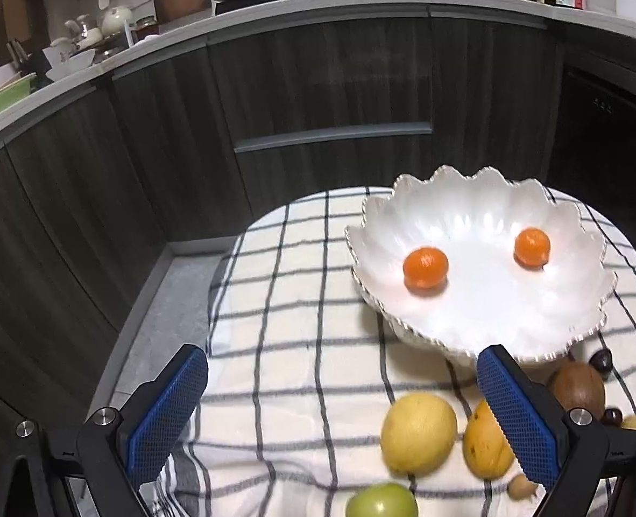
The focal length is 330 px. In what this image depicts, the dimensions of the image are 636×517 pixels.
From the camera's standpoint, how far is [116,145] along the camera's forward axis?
0.887 m

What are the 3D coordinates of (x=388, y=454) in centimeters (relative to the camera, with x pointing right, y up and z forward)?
(4.7, -13.6, 19.6)

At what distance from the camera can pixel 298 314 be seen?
352mm

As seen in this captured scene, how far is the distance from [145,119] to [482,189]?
966 millimetres

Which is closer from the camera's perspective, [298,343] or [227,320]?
[298,343]

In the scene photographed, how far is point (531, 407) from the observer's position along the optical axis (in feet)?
0.219

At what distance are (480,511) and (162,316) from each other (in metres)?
1.097

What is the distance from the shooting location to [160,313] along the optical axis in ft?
3.467

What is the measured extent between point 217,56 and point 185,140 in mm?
285

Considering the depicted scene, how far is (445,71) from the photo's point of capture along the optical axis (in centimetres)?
74.0

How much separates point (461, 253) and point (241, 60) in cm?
76.0

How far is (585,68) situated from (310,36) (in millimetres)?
727

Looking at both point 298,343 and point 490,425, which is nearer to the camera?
point 490,425

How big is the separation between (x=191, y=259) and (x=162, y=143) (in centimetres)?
48.6

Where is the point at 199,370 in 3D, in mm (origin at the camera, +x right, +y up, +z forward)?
(-39, -36, 99)

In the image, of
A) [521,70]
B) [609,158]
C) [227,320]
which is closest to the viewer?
[227,320]

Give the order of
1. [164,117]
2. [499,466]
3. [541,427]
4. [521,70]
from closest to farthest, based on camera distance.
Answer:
[541,427]
[499,466]
[521,70]
[164,117]

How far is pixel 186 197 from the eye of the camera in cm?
107.1

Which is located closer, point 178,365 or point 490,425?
point 178,365

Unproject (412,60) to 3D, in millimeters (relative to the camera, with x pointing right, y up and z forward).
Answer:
(240, 522, 732)

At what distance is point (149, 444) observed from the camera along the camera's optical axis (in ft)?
0.217

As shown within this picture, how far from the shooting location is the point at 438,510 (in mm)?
180

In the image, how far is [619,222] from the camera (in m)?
0.539
